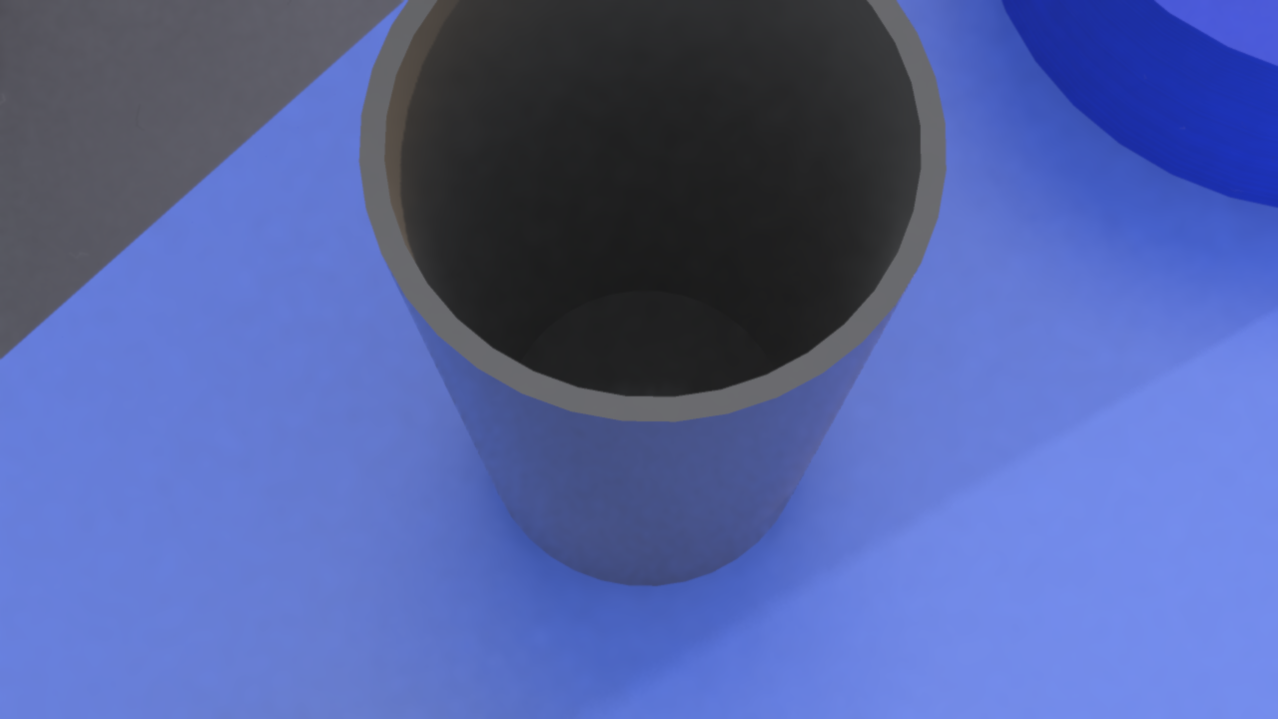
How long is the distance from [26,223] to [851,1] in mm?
459

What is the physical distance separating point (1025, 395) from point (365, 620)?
0.106 metres

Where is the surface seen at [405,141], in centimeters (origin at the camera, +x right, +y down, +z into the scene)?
(-2.9, -2.7, 38.5)

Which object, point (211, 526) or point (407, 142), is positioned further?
point (211, 526)

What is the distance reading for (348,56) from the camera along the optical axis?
499mm

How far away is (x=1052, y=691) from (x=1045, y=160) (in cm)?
8.5

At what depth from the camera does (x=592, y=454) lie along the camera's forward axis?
0.383 meters

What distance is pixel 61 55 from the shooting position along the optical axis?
0.819 m

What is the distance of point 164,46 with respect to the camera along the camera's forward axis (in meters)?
0.820

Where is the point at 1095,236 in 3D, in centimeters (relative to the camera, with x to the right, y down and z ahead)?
(7.1, -1.9, 49.0)

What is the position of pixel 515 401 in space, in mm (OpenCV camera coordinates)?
(-14, 5, 369)

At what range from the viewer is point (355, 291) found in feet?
1.595

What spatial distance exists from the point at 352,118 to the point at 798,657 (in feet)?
0.364

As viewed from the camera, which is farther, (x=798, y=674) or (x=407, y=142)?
(x=798, y=674)

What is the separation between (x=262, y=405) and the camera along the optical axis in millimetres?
480

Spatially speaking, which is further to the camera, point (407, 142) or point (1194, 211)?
point (1194, 211)

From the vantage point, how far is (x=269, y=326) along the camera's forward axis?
0.484 m

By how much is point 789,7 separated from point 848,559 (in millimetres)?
108

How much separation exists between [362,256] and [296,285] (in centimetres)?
1.1

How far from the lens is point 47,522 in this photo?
18.65 inches

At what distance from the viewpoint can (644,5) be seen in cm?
40.5
